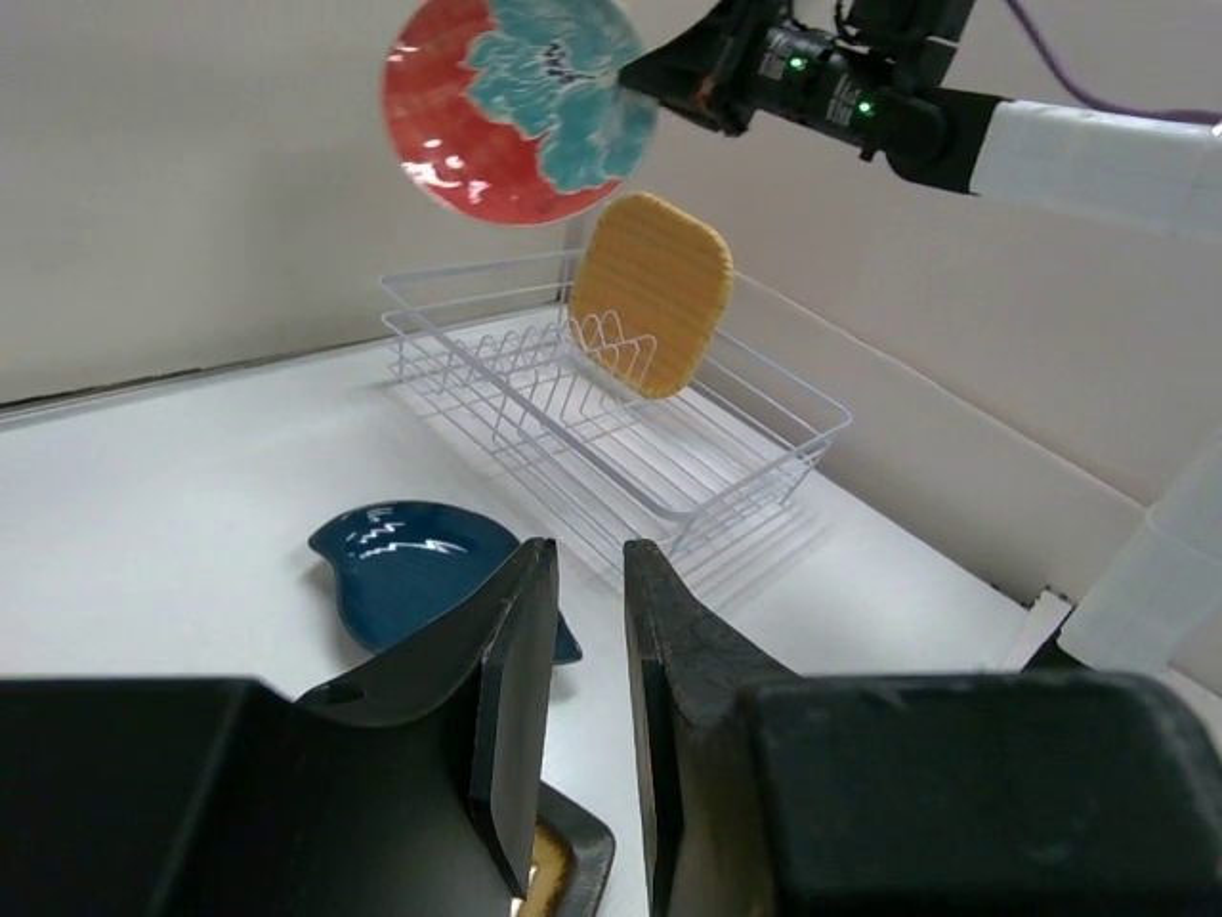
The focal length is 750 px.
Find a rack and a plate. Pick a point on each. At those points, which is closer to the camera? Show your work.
Rack: pixel (694, 469), depth ≈ 81.3 cm
Plate: pixel (516, 128), depth ≈ 57.5 cm
Comparison: 57.5 < 81.3
Closer to the camera: plate
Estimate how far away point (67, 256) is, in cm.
60.5
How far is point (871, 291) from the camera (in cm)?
82.4
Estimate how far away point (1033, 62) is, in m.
0.661
